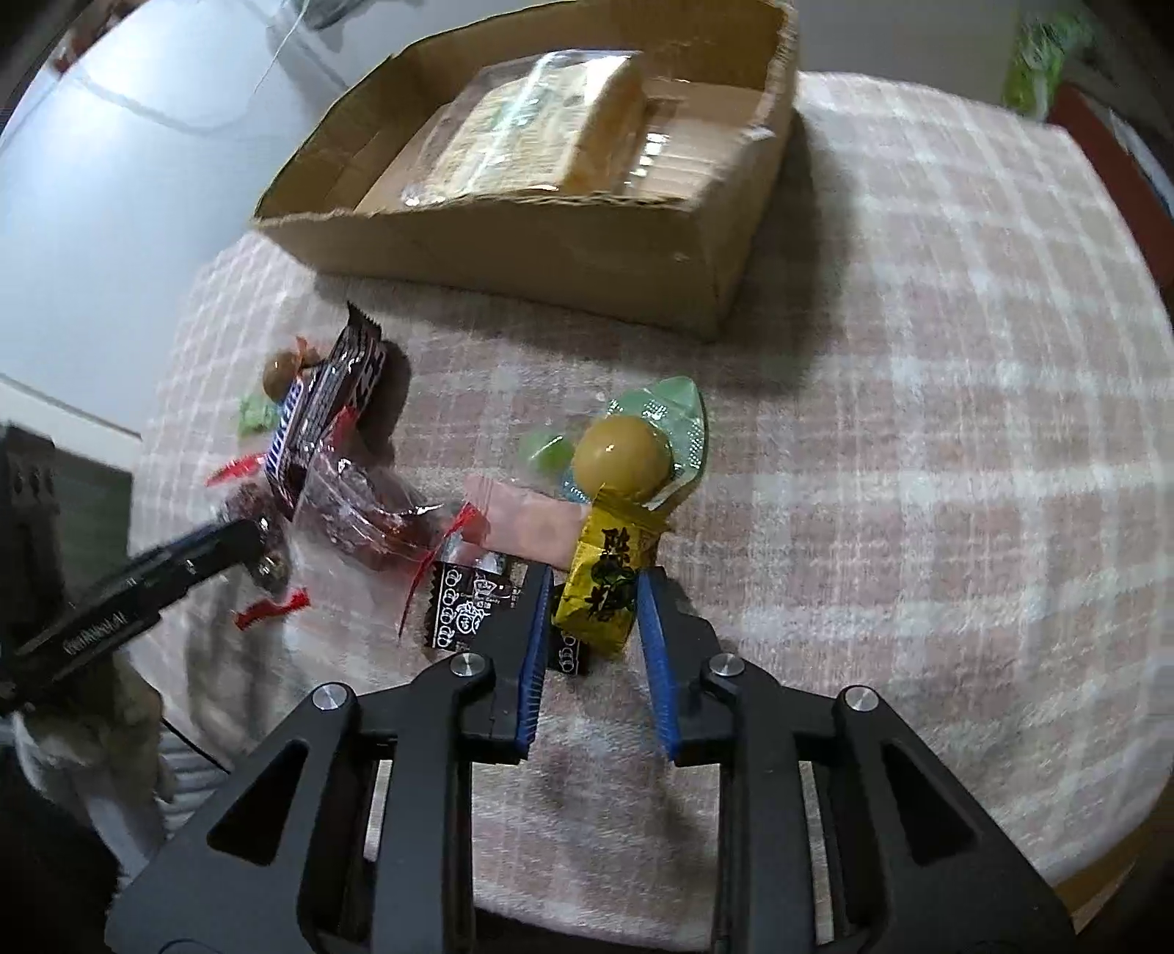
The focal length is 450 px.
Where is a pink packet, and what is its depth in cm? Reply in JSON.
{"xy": [540, 528], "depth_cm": 13.5}
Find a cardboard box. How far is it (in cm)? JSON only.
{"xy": [658, 253], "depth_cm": 10.4}
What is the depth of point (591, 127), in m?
0.140
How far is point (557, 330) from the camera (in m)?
0.163
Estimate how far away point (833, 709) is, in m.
0.064
